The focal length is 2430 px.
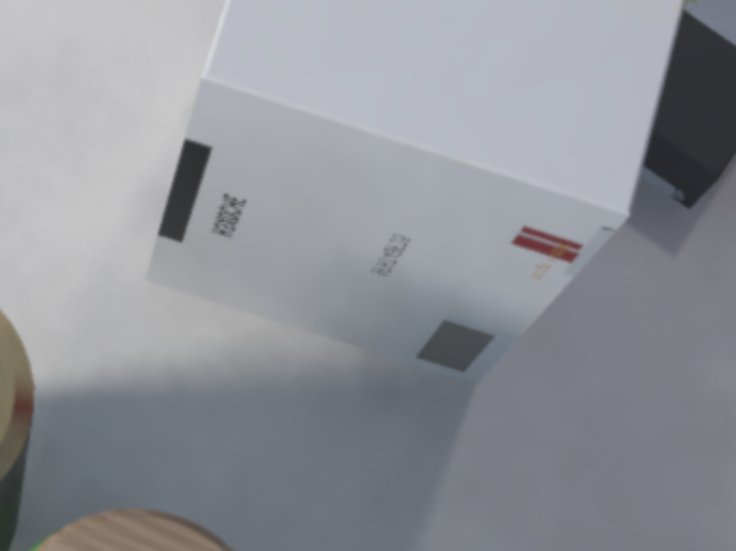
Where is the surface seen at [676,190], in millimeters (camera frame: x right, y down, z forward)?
(83, -23, 657)

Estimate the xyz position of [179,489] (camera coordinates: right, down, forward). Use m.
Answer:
(-0.048, 0.055, 0.619)

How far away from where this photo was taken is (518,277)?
54.9cm

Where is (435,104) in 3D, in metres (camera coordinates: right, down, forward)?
(0.014, -0.035, 0.494)

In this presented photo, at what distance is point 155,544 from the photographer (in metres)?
0.490

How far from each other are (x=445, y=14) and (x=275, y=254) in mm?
103

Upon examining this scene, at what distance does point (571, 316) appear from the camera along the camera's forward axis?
0.649m

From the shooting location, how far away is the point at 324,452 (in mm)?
628

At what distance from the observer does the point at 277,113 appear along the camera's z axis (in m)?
0.495

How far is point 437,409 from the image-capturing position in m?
0.636

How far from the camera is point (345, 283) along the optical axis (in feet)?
1.928

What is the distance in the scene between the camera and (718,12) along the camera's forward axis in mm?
649

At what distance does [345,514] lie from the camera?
624 millimetres
